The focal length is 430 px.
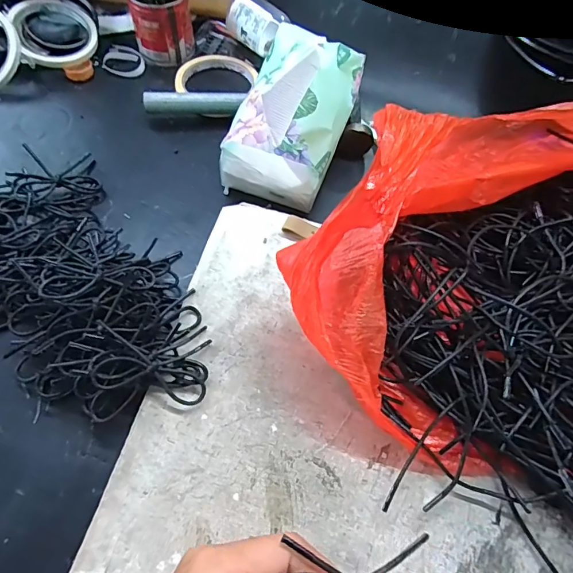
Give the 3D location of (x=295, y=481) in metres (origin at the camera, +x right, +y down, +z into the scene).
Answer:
(0.006, 0.122, 0.268)

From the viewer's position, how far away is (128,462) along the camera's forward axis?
265 millimetres

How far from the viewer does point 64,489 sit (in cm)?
27.4

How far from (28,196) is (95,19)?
0.895ft

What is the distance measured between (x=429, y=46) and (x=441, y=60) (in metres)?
0.02

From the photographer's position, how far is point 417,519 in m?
0.26

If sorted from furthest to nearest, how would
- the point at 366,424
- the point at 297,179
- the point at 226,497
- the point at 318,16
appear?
the point at 318,16
the point at 297,179
the point at 366,424
the point at 226,497

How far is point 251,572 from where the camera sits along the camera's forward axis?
0.18 metres

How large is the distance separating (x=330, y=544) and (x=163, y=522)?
0.10m

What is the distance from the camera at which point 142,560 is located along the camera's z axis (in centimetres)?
24.1

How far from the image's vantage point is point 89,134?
43.7 centimetres

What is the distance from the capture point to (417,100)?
1.694ft

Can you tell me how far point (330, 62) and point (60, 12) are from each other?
0.34m

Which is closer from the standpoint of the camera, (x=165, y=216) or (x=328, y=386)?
(x=328, y=386)

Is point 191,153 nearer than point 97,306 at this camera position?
No

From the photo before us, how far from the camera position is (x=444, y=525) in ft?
0.86

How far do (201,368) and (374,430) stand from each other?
12.4 cm

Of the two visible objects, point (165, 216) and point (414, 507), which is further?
point (165, 216)

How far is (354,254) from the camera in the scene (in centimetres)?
27.0

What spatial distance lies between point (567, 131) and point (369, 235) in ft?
0.78

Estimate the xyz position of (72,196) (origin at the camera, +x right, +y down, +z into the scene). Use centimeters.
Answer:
(-19.4, -8.2, 38.9)

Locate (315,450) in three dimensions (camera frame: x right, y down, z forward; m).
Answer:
(0.019, 0.107, 0.277)

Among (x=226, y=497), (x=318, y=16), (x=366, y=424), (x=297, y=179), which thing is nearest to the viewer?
(x=226, y=497)
